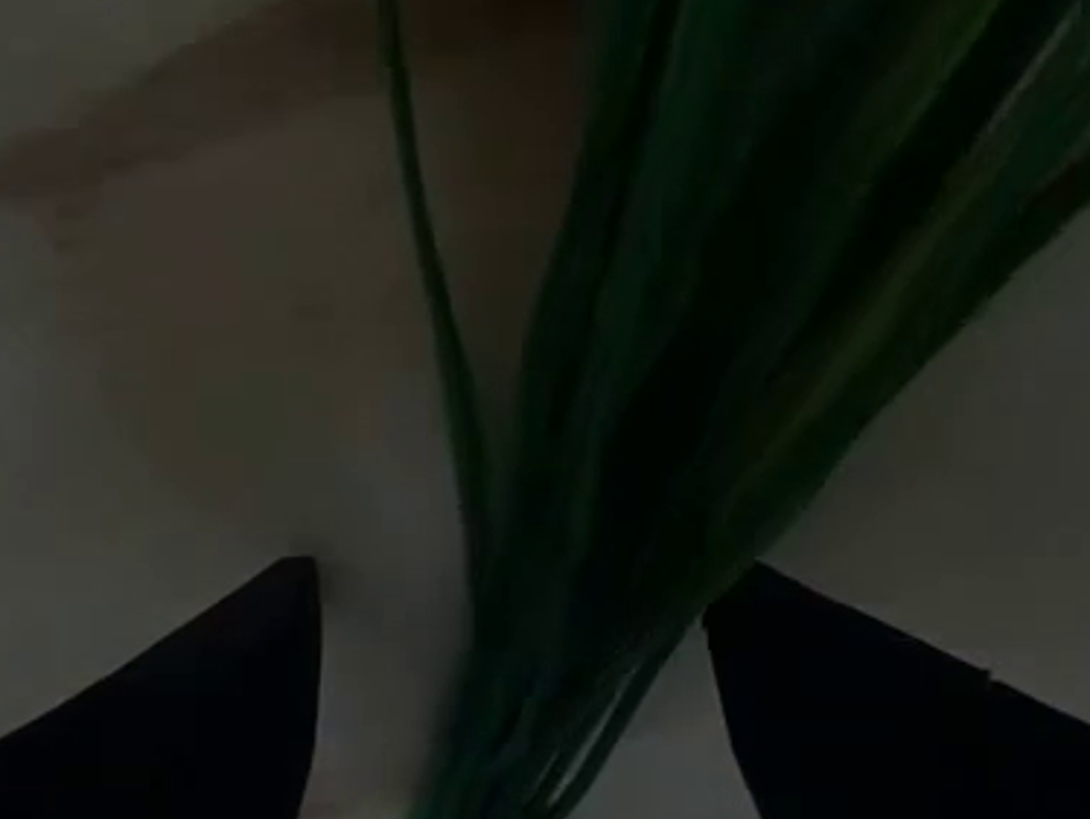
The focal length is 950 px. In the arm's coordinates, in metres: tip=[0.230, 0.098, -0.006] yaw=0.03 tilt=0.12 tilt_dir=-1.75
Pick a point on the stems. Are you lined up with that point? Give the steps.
Stems: at (502, 590)
Where the gripper would land: (527, 593)
Error right in the picture ≈ -0.003 m
Error up in the picture ≈ 0.004 m
Picture right, in the arm's axes = (cos(yaw), sin(yaw)) = (cos(0.03), sin(0.03)) = (1.000, 0.030)
Picture up, in the arm's axes = (-sin(yaw), cos(yaw)) = (-0.030, 1.000)
Move = error right · picture right + error up · picture up = -0.003 · (1.000, 0.030) + 0.004 · (-0.030, 1.000) = (-0.003, 0.004) m
Target = tip + move = (0.230, 0.098) + (-0.003, 0.004) = (0.227, 0.102) m
Length of the move = √((-0.003)² + 0.004²) = 0.005 m
Lined up (within 0.02 m)? 0.005 < 0.02, so yes
